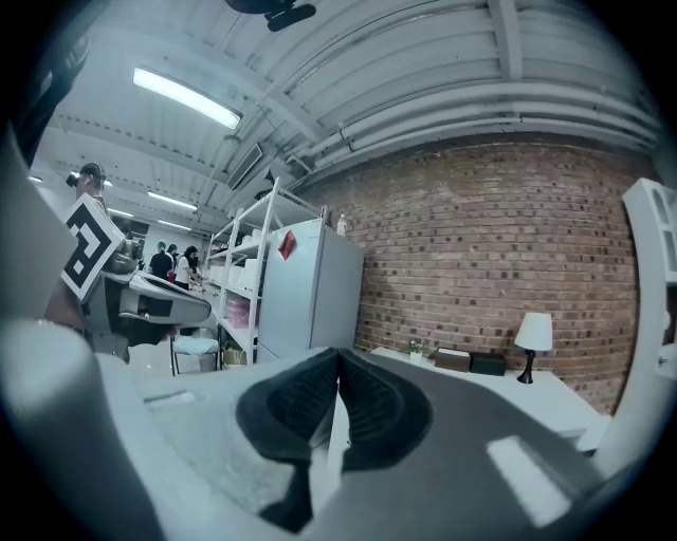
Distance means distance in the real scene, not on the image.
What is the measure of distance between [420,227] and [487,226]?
0.468 meters

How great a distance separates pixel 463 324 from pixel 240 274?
191.0 cm

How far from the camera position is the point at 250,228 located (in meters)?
2.047

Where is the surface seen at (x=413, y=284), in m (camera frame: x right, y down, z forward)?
(0.523, 0.094, 1.083)

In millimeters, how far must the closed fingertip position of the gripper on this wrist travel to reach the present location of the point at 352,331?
1168

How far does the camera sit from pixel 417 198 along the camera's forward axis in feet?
3.759

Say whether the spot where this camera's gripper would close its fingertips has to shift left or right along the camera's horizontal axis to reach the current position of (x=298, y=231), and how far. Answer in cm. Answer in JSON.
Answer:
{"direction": "left", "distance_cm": 24.0}

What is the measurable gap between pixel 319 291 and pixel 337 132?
140.8cm

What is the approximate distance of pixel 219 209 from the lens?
3.810m

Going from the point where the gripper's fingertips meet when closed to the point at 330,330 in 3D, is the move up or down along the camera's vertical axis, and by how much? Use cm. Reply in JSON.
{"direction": "down", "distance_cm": 31.1}

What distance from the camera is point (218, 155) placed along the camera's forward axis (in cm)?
185.2

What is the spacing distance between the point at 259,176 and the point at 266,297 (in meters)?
2.024

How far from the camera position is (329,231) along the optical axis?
916mm

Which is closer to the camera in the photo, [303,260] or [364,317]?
[303,260]

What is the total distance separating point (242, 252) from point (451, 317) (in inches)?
78.16

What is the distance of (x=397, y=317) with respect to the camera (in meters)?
1.113

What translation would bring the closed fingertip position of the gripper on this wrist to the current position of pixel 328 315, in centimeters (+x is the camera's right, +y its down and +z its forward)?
(-5.8, 20.9, 83.3)

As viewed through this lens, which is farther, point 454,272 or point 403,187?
point 403,187

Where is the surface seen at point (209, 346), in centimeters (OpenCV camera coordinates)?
(-121.4, 70.1, 119.2)

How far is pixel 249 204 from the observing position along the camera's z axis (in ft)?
10.081

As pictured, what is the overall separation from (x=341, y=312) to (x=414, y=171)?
1303 millimetres

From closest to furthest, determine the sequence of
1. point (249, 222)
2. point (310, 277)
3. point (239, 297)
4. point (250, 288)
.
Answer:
point (310, 277) → point (250, 288) → point (239, 297) → point (249, 222)

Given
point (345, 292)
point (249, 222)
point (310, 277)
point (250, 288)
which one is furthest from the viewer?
point (249, 222)

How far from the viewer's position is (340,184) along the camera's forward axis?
5.555 ft

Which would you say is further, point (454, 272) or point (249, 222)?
point (249, 222)

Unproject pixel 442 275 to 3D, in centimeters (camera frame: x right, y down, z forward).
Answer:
(69.0, 2.5, 97.1)

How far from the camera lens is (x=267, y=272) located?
1.104 m
